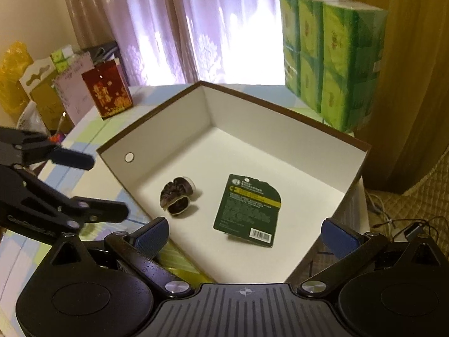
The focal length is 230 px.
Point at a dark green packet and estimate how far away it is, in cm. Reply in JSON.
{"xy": [247, 210], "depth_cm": 33.6}
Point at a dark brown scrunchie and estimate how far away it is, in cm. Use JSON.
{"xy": [177, 200], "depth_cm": 35.3}
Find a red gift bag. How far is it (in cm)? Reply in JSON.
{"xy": [107, 92], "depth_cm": 54.5}
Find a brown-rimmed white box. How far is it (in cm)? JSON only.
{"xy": [277, 147], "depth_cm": 40.7}
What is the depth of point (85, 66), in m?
1.100
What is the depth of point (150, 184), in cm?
41.5
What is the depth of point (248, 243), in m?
0.324
